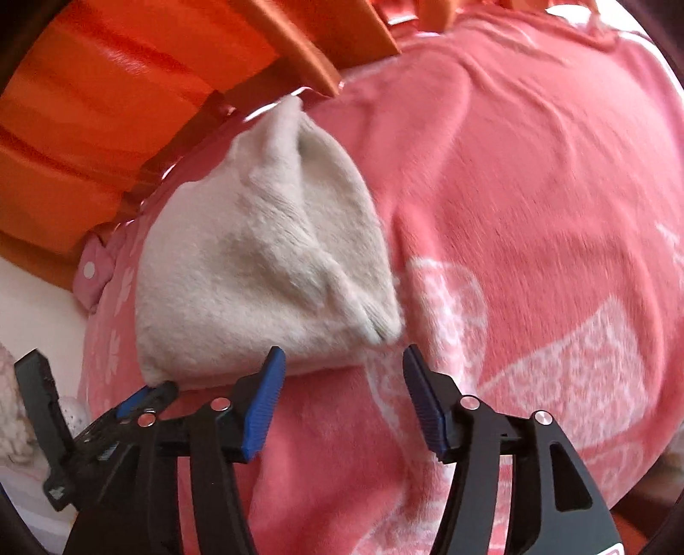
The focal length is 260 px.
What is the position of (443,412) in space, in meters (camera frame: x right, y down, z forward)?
(0.035, 0.040, 0.075)

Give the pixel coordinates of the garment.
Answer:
(256, 273)

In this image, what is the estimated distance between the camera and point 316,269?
0.14 m

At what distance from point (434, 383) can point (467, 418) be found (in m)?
0.02

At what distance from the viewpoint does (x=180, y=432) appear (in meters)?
0.07

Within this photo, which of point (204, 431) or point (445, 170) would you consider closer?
point (204, 431)

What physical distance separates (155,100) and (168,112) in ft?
0.15

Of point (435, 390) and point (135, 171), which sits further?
point (135, 171)

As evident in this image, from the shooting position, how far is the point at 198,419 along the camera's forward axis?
2.76 inches

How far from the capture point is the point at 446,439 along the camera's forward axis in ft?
0.22

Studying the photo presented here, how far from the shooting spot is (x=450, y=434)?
6.8cm

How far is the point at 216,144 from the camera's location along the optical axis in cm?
46.1

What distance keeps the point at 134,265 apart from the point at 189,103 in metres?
0.38

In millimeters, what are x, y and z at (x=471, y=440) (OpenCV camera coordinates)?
(39, 44, 61)

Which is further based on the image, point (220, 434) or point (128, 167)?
point (128, 167)

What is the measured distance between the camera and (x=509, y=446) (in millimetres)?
63

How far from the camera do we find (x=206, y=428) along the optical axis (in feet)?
0.22

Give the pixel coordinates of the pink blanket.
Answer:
(534,213)

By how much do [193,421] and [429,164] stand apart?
23.5 cm
